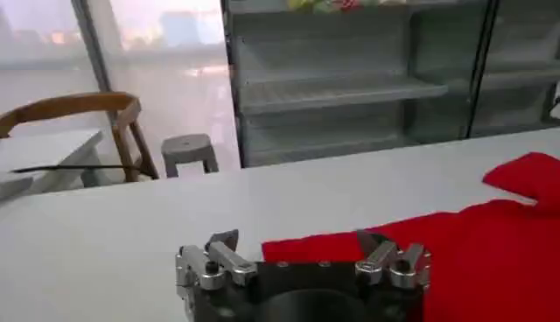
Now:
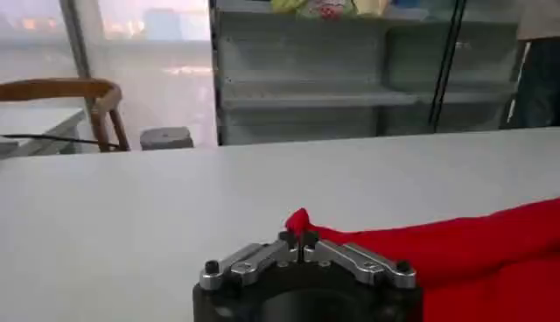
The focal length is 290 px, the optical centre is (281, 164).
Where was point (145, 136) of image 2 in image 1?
[166, 145]
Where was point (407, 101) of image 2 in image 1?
[436, 94]
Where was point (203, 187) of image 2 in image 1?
[222, 230]
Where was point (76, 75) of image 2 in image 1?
[97, 89]
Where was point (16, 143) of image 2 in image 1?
[30, 179]
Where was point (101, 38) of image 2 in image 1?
[118, 45]
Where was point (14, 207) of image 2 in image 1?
[19, 267]
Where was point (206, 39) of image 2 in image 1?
[221, 40]
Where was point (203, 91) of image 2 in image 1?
[221, 90]
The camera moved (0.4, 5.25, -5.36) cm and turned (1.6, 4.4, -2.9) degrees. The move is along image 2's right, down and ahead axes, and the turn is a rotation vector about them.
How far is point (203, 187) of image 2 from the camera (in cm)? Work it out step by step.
Match in image 1: (222, 230)
Lens distortion: small
Without the rotation = (222, 230) rotated by (-1.6, -4.4, 2.9) degrees = (194, 236)
Shift in y = 236 − 187 = 49 px
Pixels from centre = 236 − 164 = 72 px
Depth = (focal length × move down − pixels from centre × move ahead) / shift = (290 × 5.25 − 72 × (-5.36)) / 49 = (1522.5 − (-385.92)) / 49 = 1908.42 / 49 = 38.9 cm
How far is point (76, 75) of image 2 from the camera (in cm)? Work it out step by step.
Match in image 1: (97, 89)
Lens distortion: small
Without the rotation = (97, 89) rotated by (-1.6, -4.4, 2.9) degrees = (70, 84)
Shift in y = 84 − 75 = 9 px, too small to triangulate
Depth by eye ≈ 155.4 cm
